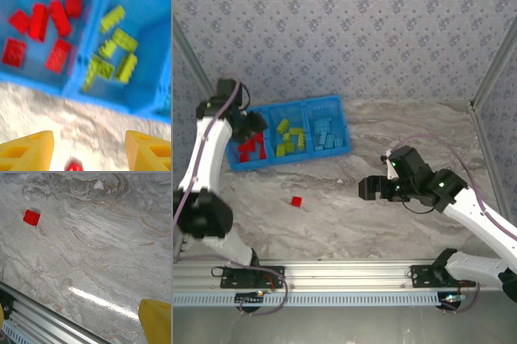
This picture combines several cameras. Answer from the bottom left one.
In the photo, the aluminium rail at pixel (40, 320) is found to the left of the gripper.
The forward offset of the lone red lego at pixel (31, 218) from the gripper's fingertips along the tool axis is 30.1 cm.
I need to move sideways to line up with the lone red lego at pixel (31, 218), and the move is 9.0 cm to the left.
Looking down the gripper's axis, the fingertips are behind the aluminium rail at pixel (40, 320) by 20.0 cm.
